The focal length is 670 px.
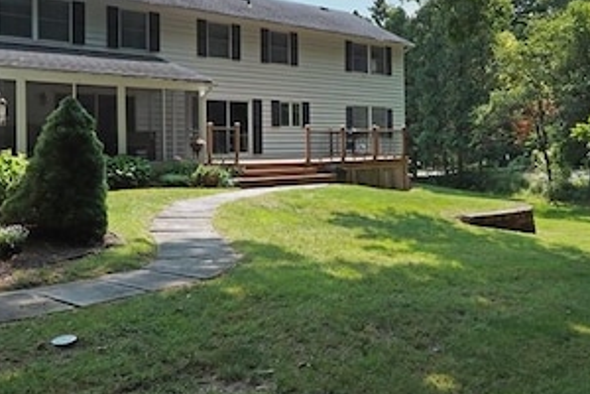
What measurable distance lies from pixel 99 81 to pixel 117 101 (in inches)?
72.1

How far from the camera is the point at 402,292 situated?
6.16 meters

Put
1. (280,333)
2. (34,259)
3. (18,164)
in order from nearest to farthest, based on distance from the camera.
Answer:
(280,333) < (34,259) < (18,164)

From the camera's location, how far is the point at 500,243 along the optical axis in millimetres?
10196

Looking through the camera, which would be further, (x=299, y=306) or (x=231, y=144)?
(x=231, y=144)

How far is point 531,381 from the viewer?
4.26 meters

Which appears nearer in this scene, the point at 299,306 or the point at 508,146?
the point at 299,306

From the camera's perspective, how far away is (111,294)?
5.98 m

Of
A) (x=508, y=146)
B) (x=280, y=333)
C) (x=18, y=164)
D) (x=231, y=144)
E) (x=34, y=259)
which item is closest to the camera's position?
(x=280, y=333)

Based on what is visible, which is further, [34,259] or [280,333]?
[34,259]

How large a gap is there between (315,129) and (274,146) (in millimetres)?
1684

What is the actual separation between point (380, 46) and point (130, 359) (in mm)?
23234

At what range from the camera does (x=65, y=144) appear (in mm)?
7867

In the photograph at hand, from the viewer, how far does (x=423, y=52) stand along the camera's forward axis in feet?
113

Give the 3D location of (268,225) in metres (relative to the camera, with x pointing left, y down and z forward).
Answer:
(0.35, 0.40, 10.13)

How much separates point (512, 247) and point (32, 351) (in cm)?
715

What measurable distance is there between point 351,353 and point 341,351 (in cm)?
7

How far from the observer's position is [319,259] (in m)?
7.72

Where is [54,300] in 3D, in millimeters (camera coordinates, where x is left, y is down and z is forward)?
(1903, 810, 5851)

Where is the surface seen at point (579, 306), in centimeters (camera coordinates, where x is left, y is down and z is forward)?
(-266, 103, 607)

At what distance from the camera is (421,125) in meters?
32.5

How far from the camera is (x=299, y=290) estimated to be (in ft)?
19.7

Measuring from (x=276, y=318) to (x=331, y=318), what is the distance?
41 centimetres
